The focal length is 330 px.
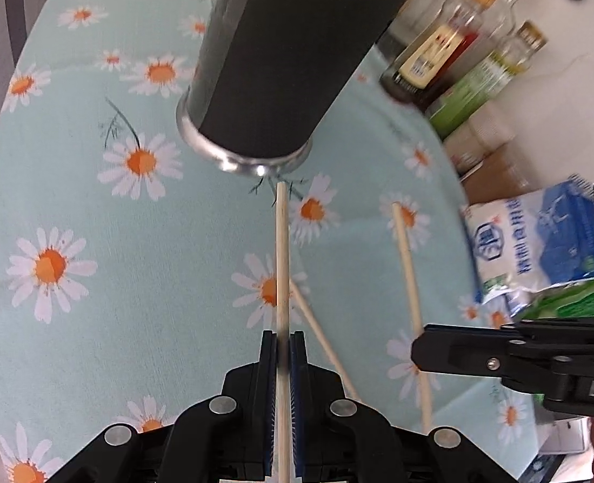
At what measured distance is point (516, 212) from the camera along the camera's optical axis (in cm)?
29.6

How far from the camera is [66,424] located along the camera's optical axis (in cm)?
13.3

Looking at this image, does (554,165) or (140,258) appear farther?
(554,165)

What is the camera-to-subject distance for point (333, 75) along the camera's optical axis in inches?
7.53

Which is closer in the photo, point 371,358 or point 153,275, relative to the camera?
point 153,275

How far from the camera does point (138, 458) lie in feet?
0.20

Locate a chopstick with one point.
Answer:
(281,243)

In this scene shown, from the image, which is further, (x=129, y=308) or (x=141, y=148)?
(x=141, y=148)

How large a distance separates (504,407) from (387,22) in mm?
356

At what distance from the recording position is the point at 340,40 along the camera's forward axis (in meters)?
0.16

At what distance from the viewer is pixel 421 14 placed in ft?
1.20

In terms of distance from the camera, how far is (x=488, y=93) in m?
0.33

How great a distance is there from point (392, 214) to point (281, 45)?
0.609 ft

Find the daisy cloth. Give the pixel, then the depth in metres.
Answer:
(78,167), 0.197 metres

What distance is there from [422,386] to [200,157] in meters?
0.25

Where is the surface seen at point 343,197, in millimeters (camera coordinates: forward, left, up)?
(281, -40, 37)

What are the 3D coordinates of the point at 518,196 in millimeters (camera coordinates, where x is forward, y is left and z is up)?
(305, -241, 52)

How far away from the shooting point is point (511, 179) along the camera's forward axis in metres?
0.31

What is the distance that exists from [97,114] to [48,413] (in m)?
0.22
